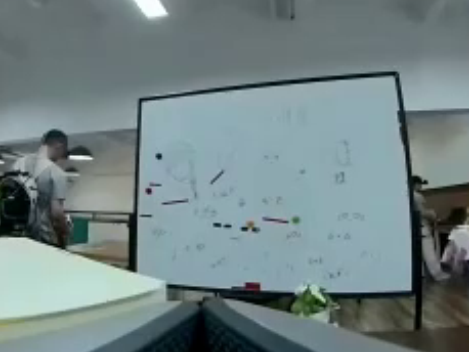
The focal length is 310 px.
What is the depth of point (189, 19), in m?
3.977
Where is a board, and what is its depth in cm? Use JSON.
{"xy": [267, 187], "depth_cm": 128.0}
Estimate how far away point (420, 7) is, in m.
3.157
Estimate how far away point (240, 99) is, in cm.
138.7
